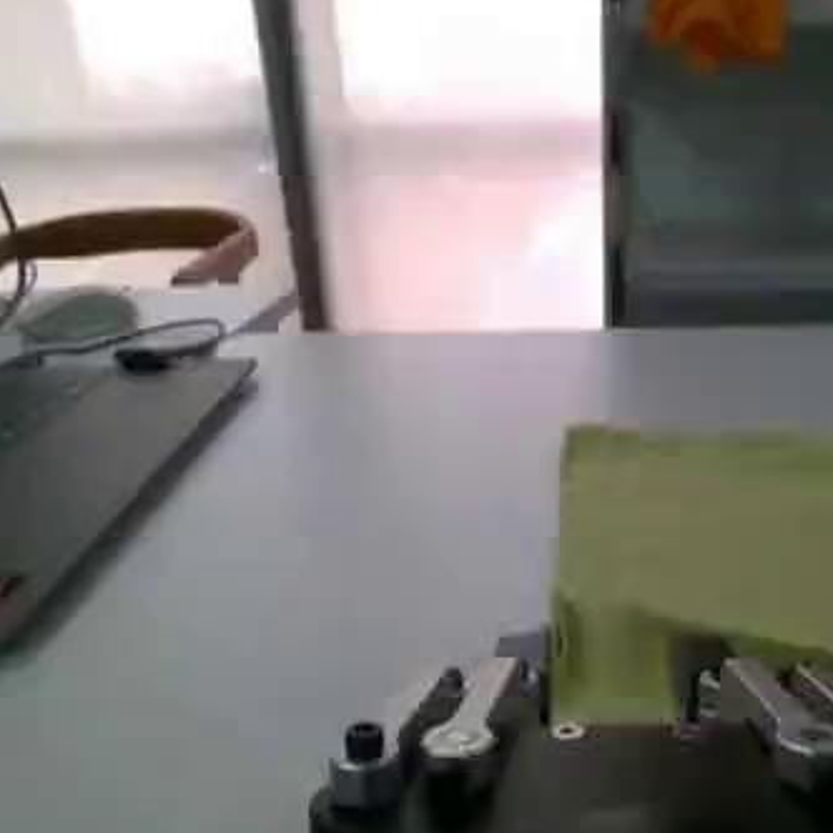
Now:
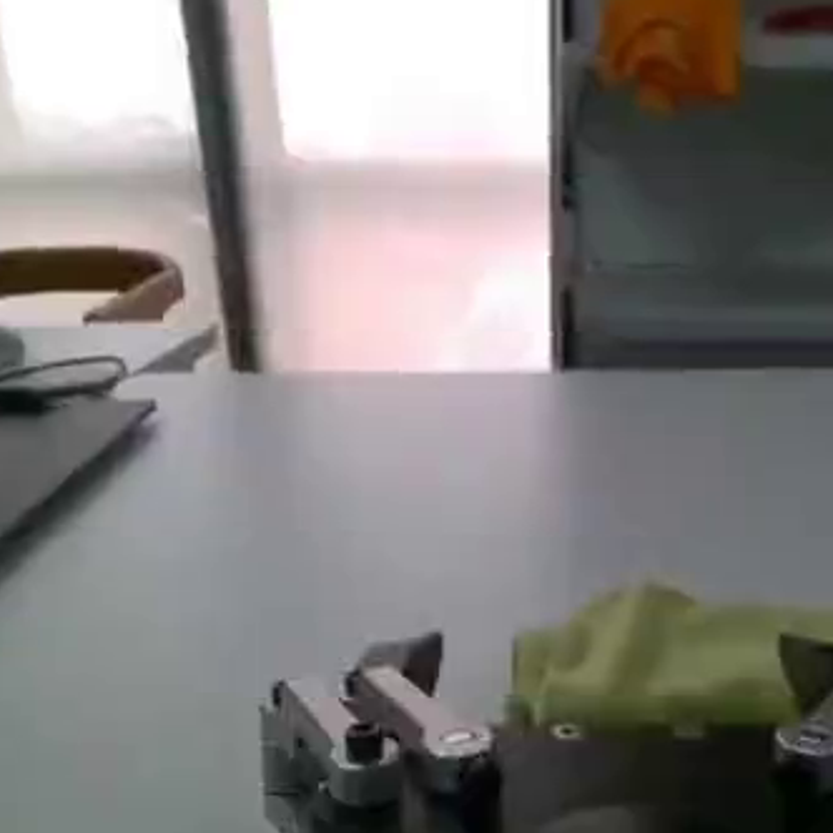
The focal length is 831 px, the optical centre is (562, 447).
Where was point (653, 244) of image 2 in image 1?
[704, 198]
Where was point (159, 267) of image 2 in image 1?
[235, 226]
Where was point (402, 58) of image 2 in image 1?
[459, 18]
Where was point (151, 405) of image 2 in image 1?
[252, 364]
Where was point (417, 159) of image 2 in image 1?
[475, 117]
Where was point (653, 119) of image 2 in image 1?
[704, 73]
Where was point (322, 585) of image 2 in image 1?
[403, 514]
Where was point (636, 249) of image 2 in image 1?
[686, 203]
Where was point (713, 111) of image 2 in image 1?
[764, 64]
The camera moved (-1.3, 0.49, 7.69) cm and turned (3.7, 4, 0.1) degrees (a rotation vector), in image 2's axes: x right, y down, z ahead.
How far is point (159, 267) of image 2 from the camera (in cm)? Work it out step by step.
In image 1: (235, 226)
Lens distortion: small
With the camera's turn undone = (235, 226) rotated by (-3.7, -4, -0.1) degrees = (171, 277)
Shift in x = 171 - 159 = 12 px
Pixels from centre = 171 - 562 = -391 px
Depth = (focal length * move right - pixels from centre * move ahead) / shift = (831 * (-1.3) - (-391) * 7.69) / 12 = (-1080.3 - (-3006.79)) / 12 = 1926.49 / 12 = 160.5 cm
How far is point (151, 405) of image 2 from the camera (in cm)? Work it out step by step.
In image 1: (252, 364)
Lens distortion: small
With the camera's turn undone = (252, 364) rotated by (-3.7, -4, -0.1) degrees = (185, 417)
Shift in x = 185 - 151 = 34 px
Pixels from centre = 185 - 562 = -377 px
Depth = (focal length * move right - pixels from centre * move ahead) / shift = (831 * (-1.3) - (-377) * 7.69) / 34 = (-1080.3 - (-2899.13)) / 34 = 1818.83 / 34 = 53.5 cm
